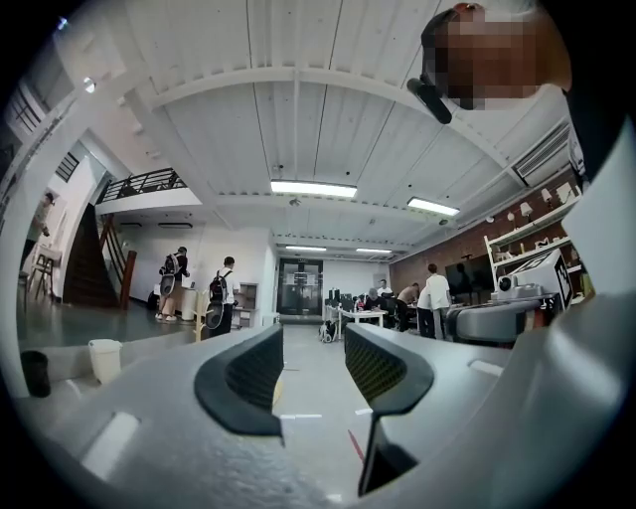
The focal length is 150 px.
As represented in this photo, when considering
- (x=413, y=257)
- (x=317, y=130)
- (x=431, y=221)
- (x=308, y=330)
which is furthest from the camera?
(x=413, y=257)

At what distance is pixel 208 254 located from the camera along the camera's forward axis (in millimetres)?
3623

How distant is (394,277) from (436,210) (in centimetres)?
418.1

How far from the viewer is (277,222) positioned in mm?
3916

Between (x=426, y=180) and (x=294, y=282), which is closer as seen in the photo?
(x=426, y=180)

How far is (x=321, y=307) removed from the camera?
200.38 inches

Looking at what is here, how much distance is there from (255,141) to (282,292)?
4529 mm

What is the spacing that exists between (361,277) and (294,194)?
13.160ft

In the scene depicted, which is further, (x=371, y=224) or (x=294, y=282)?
(x=294, y=282)

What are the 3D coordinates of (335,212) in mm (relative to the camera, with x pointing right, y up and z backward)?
(411, 956, -3445)

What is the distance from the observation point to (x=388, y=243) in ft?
17.146

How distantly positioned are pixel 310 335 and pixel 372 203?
372.6 cm

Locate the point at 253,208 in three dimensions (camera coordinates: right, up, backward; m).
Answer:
(-1.488, 1.034, -3.250)

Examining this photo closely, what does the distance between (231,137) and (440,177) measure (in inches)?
135.54

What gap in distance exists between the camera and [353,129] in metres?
1.556

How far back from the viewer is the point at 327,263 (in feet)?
18.227

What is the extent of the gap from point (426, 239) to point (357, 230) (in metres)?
2.667

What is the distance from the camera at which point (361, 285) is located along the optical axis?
17.787 feet

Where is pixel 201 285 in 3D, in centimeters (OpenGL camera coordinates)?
(-311.9, -88.9, -336.6)

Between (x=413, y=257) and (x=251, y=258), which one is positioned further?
(x=413, y=257)

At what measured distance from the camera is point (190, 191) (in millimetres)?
2617

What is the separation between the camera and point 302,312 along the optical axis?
4989 millimetres

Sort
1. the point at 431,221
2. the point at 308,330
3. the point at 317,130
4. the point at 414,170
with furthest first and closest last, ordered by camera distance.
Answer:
the point at 308,330
the point at 431,221
the point at 414,170
the point at 317,130
